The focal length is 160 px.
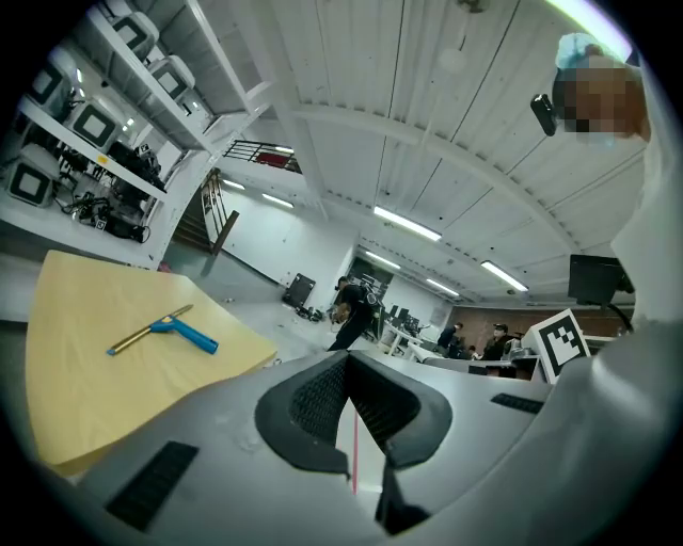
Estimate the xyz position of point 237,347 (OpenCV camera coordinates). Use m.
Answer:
(-0.302, 0.208, 0.389)

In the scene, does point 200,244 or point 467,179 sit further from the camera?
point 200,244

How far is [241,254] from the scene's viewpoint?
4.50 m

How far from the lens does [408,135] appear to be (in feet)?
4.19

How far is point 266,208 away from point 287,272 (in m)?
2.29

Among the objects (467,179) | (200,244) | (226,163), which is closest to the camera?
(467,179)

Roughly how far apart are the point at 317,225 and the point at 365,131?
10.604 feet

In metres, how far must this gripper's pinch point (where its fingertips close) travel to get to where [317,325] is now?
3.69

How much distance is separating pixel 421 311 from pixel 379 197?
13.277ft

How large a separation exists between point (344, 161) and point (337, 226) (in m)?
2.39

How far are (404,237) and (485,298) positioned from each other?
149.34 inches

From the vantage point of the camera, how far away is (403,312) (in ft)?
12.15

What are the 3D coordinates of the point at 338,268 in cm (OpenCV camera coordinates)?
(-13.4, -17.5, 451.6)

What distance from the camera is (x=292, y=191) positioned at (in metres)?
3.93

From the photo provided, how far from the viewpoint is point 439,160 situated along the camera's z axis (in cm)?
154.3

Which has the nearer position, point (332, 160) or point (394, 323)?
point (332, 160)

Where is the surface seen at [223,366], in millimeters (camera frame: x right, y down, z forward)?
(-275, 211, 289)

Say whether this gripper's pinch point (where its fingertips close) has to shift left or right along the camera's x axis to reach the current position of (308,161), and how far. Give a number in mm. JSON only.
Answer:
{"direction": "left", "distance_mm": 610}

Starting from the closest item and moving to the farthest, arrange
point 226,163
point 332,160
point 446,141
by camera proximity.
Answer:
point 446,141, point 332,160, point 226,163

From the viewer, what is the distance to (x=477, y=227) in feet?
7.13

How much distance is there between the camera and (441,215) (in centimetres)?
244.8

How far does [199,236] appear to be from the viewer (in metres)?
3.09

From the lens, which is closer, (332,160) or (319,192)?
(332,160)

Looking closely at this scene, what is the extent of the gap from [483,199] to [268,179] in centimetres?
469.3

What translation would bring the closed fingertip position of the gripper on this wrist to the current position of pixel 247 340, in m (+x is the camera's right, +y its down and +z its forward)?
(-0.314, 0.157, 0.336)

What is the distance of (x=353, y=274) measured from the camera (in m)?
5.18

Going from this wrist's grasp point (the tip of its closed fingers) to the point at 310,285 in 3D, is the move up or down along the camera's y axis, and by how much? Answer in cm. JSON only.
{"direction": "down", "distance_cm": 24.7}
